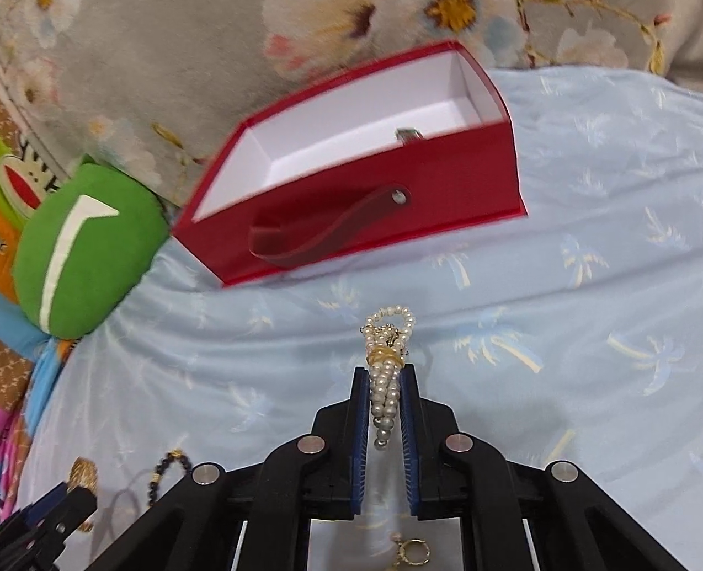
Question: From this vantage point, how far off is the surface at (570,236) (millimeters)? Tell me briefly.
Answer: Relative to the camera, the surface at (570,236) sits at a depth of 220 mm.

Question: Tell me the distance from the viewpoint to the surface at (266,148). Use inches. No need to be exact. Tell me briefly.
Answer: The depth of the surface at (266,148) is 19 in.

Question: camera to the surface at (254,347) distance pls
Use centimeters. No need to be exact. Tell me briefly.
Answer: In this image, the depth of the surface at (254,347) is roughly 27 cm.

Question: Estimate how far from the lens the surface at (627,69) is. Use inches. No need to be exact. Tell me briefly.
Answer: The surface at (627,69) appears at a camera distance of 12 in.

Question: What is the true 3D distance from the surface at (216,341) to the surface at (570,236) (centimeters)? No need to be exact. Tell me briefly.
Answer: The 3D distance between the surface at (216,341) and the surface at (570,236) comes to 31 cm.

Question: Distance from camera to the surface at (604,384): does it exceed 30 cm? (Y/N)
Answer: N.

